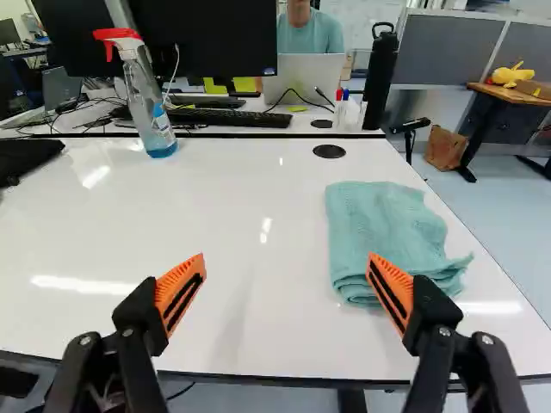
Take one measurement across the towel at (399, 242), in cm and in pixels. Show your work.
Physical size ≈ 15.0 cm
Endpoints: (328, 247), (445, 239)
Apparent size = √((445 − 328)² + (247 − 239)²) = 117 px
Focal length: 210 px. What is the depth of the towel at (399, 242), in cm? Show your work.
Depth = focal length × physical size ÷ apparent size = 210 × 15.0 ÷ 117 = 26.9 cm
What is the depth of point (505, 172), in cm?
196.0
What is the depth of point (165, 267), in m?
0.276
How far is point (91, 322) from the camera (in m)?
0.220
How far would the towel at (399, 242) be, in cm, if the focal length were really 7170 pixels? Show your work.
Depth = focal length × physical size ÷ apparent size = 7170 × 15.0 ÷ 117 = 919.2 cm
